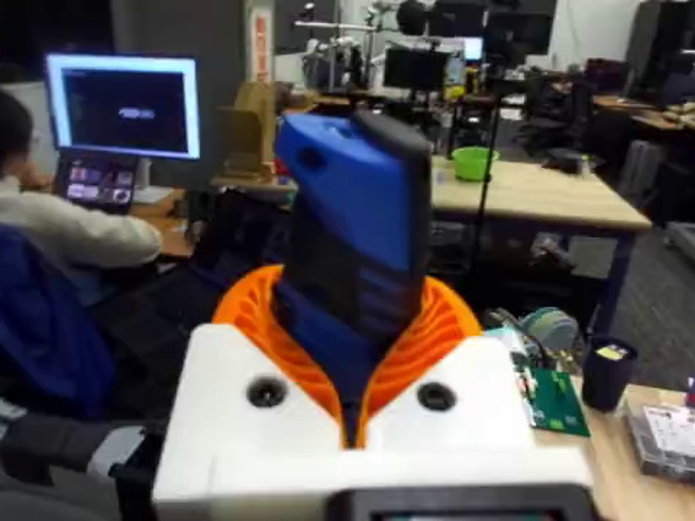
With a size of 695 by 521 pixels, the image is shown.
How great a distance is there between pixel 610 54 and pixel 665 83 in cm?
106.8

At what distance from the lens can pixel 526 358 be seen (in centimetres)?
103.0

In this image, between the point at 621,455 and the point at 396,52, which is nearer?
the point at 621,455

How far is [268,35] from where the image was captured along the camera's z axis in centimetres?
288.9

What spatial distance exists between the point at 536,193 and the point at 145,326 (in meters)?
2.08

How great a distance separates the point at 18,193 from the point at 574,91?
6656mm

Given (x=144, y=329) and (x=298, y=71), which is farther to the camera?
(x=298, y=71)

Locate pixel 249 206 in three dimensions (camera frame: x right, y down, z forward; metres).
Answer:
(-0.221, -0.123, 1.190)

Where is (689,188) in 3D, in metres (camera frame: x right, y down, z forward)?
(3.165, -0.665, 4.972)

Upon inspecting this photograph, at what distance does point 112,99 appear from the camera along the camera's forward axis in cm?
189.5

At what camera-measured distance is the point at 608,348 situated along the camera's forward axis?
861 mm

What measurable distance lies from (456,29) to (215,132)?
197.19 inches

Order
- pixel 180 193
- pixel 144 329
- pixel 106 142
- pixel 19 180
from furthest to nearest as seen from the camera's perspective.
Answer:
pixel 180 193, pixel 106 142, pixel 19 180, pixel 144 329

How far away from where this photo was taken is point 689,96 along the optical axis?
6.00 meters

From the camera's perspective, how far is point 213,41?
2.41 metres

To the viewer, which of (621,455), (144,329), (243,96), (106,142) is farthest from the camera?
(243,96)

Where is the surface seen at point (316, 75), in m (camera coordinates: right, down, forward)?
(-0.317, -1.870, 5.324)

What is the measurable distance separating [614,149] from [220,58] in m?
5.46

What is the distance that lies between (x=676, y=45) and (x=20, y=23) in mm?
6916

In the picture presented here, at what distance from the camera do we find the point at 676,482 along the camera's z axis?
73.7 centimetres

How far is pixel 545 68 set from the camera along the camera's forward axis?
7.18 m

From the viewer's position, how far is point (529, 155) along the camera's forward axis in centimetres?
618.9

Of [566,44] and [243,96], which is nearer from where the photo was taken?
[243,96]
